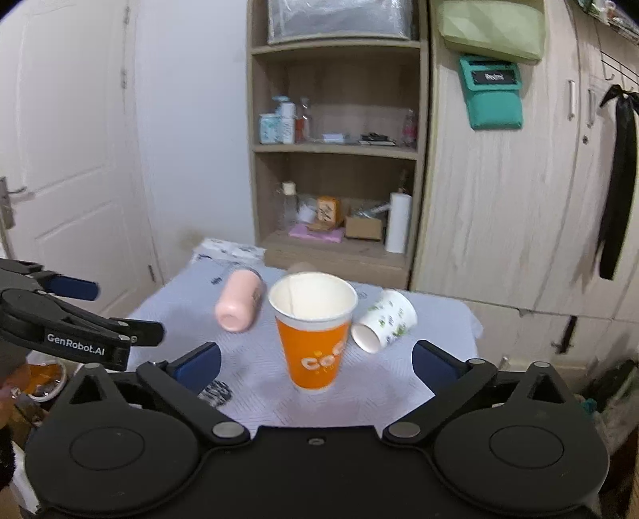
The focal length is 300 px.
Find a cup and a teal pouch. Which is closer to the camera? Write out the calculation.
Cup: at (314, 305), depth ≈ 34.3 cm
Teal pouch: at (491, 83), depth ≈ 44.8 cm
Comparison: 34.3 < 44.8
Closer: cup
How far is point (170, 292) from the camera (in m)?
0.550
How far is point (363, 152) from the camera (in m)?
0.731
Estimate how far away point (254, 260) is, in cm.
113.7
